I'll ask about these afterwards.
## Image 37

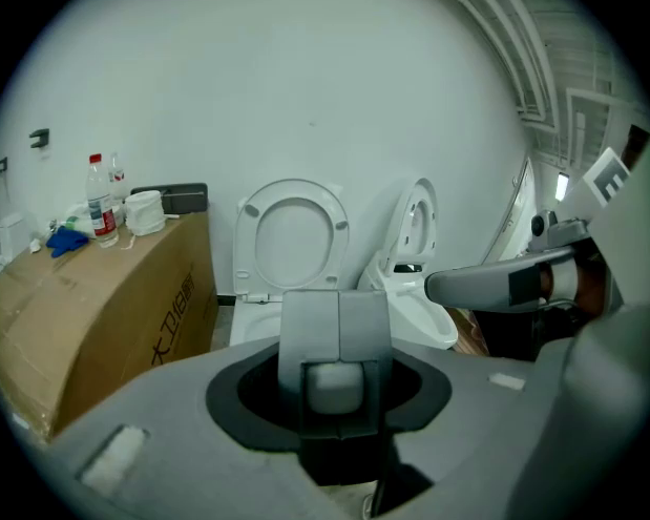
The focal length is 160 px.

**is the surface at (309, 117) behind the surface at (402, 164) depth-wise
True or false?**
false

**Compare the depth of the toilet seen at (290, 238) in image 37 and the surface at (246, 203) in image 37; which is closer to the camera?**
the surface at (246, 203) in image 37

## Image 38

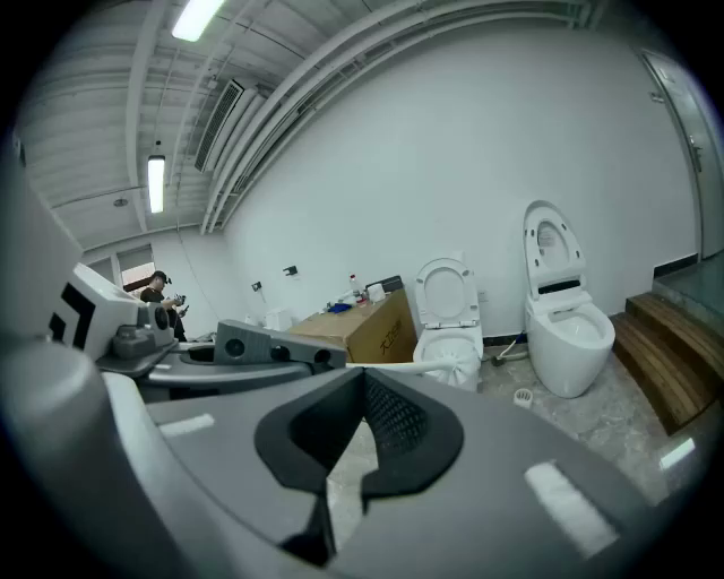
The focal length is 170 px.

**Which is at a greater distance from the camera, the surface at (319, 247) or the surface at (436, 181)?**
the surface at (319, 247)

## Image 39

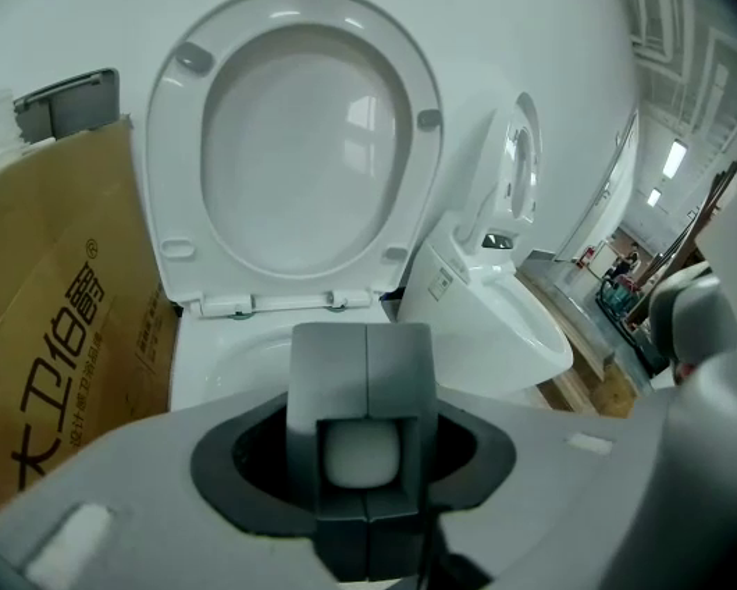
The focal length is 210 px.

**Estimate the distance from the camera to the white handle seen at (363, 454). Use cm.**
7.8 cm

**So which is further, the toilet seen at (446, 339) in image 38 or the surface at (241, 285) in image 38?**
the surface at (241, 285) in image 38

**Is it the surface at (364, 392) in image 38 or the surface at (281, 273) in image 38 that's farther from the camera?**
the surface at (281, 273) in image 38

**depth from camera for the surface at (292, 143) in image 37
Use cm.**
55.5 cm

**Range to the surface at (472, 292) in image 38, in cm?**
84.0 cm

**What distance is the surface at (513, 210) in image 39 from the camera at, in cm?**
66.5 cm

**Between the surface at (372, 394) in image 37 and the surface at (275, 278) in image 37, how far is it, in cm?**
47.7 cm

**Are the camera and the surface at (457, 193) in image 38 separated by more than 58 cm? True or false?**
true

